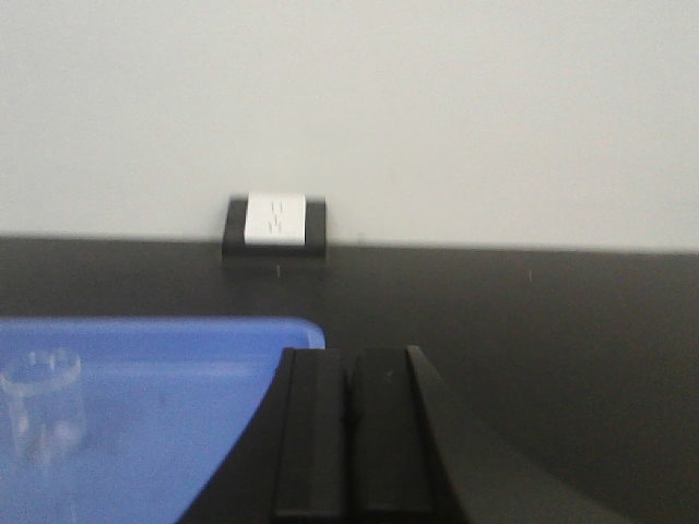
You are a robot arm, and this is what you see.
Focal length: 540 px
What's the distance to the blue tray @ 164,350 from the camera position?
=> Depth: 49.8 centimeters.
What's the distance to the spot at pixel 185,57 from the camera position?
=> Depth: 76.8 centimeters.
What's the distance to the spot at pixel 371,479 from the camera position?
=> Depth: 7.9 centimeters.
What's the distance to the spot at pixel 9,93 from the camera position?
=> Depth: 77.7 centimeters.
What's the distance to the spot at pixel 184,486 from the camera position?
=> Depth: 36.1 centimeters.
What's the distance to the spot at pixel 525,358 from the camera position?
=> Depth: 53.6 centimeters.
